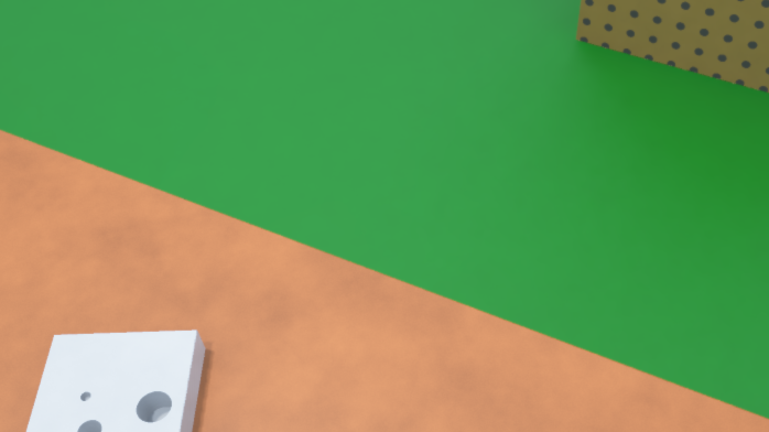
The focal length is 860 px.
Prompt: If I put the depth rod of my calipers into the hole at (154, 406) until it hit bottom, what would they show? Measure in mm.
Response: approx. 21 mm

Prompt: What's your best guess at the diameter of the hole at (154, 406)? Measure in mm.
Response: approx. 22 mm

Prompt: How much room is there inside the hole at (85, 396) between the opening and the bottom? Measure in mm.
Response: approx. 5 mm

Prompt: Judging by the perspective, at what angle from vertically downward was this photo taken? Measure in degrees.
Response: approx. 41°

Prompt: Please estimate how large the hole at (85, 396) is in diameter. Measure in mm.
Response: approx. 7 mm

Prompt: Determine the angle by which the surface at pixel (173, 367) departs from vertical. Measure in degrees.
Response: approx. 90°

